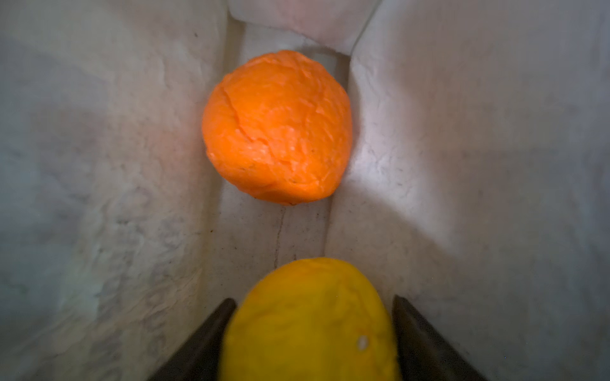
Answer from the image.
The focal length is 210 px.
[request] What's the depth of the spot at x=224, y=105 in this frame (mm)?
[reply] About 97 mm.
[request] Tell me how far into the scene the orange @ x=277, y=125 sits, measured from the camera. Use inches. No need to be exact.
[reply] About 4 in.
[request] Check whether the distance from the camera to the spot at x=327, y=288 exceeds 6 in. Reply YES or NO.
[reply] NO.
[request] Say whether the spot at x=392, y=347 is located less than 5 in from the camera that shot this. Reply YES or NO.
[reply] YES.
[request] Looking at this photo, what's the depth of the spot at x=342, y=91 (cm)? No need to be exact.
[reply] About 11 cm.
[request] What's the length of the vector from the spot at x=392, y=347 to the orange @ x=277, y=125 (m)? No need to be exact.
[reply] About 0.09 m.
